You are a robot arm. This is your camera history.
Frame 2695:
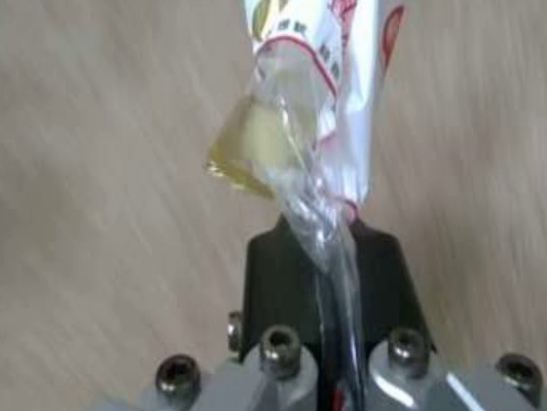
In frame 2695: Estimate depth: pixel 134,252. around 244 millimetres
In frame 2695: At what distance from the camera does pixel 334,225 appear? around 122 millimetres
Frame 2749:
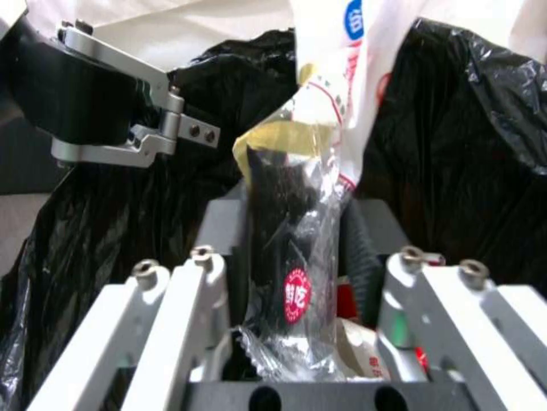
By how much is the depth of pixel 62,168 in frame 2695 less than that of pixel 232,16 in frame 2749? 140 millimetres
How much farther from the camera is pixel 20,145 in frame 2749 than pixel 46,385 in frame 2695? 247 millimetres
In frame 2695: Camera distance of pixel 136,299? around 231 millimetres
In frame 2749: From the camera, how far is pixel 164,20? around 404 millimetres
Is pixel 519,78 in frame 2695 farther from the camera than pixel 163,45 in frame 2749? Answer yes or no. no
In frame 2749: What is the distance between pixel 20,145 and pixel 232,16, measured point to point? around 387 millimetres
